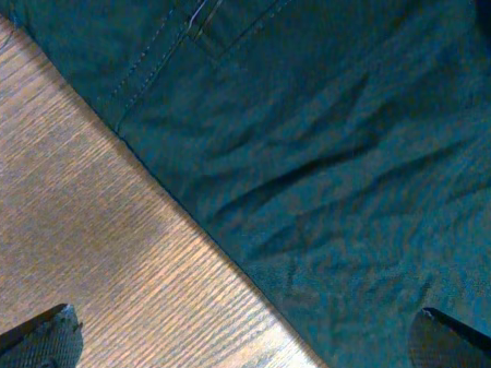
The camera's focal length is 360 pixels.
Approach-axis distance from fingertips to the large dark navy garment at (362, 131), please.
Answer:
131 millimetres.
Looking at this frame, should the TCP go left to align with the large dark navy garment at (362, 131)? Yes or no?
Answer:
No.
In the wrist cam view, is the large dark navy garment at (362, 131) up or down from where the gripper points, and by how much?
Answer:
19 millimetres up.
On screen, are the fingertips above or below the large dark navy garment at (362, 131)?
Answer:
Below.
